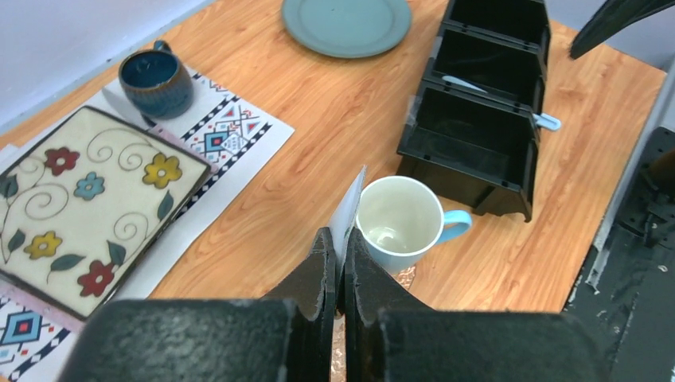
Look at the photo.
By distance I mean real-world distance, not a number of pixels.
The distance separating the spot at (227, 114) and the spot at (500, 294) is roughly 43 centimetres.
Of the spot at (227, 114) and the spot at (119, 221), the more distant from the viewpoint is the spot at (227, 114).
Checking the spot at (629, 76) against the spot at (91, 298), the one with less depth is the spot at (91, 298).
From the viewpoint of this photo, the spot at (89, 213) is 40 centimetres away.
